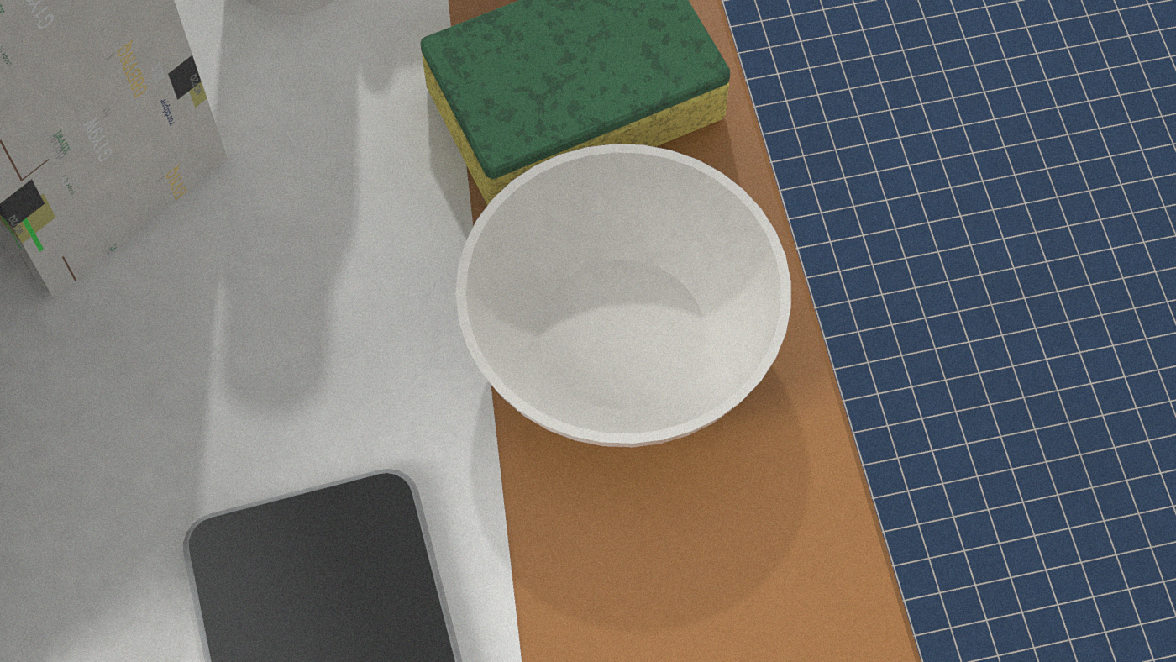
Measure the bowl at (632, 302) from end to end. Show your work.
Actual size: about 9.9 cm
Opposite edges: (511, 181), (735, 405)
Apparent size = sqrt((735 - 511)^2 + (405 - 181)^2) = 317 px
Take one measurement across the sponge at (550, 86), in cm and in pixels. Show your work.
Actual size: about 8.9 cm
Opposite edges: (445, 123), (707, 31)
Apparent size = sqrt((707 - 445)^2 + (123 - 31)^2) = 278 px
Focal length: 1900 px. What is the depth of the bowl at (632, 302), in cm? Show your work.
Depth = focal length * actual size / apparent size = 1900 * 9.9 / 317 = 59.3 cm
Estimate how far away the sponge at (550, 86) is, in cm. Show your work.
Depth = focal length * actual size / apparent size = 1900 * 8.9 / 278 = 60.8 cm
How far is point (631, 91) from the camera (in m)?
0.60
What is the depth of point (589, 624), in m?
0.55
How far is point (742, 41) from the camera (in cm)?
153.5
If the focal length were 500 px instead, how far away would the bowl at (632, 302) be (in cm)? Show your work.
Depth = focal length * actual size / apparent size = 500 * 9.9 / 317 = 15.6 cm
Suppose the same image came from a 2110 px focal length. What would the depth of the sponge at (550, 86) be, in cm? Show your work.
Depth = focal length * actual size / apparent size = 2110 * 8.9 / 278 = 67.6 cm
